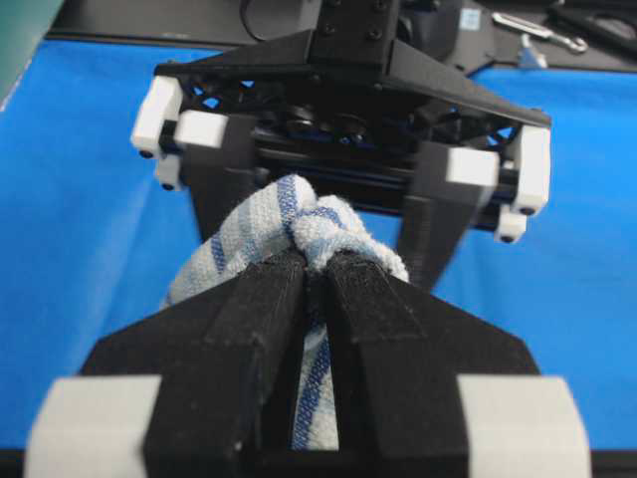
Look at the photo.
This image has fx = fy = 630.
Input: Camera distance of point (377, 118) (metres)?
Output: Looks like 0.220 m.
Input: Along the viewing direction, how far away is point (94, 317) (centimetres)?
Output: Estimated at 45.6 cm.
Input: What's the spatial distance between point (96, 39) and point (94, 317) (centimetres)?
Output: 37.6 cm
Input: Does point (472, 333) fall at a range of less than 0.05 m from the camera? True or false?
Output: False.
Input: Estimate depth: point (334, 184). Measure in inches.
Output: Approximately 9.1 in.
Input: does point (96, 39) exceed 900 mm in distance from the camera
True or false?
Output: False.
